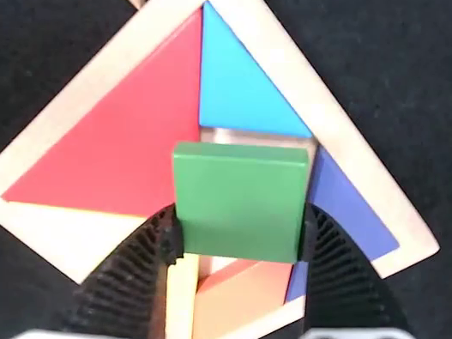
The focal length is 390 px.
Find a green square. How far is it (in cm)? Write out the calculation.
Pixel: (239, 193)
Edges: (176, 198), (303, 206)
Span in the image = sqrt((303 - 176)**2 + (206 - 198)**2) = 127 px
Physical span ~ 3.8 cm
Depth = focal length * physical span / span in the image = 390 * 3.8 / 127 = 11.7 cm
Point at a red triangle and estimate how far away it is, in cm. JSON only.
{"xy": [110, 166], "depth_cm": 13.3}
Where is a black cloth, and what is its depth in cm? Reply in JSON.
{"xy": [411, 45], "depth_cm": 11.6}
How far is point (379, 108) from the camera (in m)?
0.125
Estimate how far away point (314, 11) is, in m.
0.112
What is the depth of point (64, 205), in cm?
14.2
